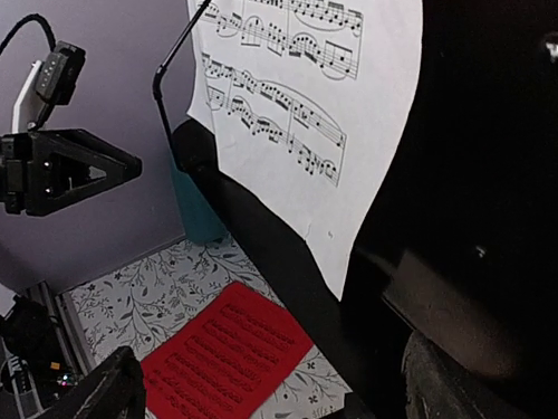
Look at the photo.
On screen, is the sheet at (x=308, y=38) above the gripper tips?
yes
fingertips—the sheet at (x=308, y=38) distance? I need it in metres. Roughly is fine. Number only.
0.12
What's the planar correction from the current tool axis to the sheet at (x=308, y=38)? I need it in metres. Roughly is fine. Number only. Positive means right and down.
[0.01, -0.07]
